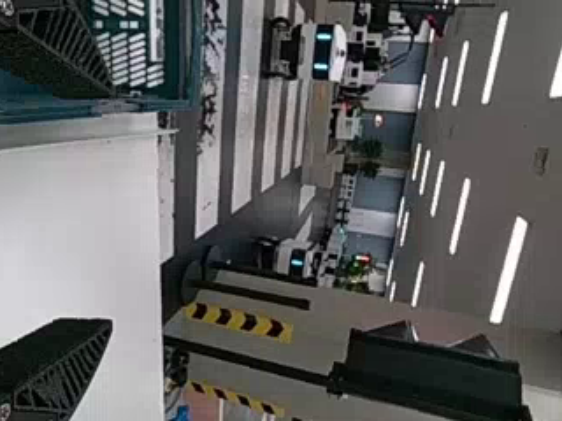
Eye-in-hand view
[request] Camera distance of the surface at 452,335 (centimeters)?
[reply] 274.5 centimeters
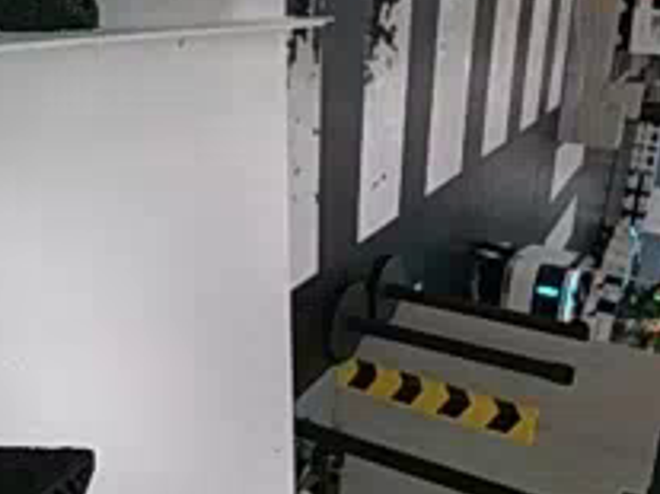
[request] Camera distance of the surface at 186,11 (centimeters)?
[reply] 49.1 centimeters
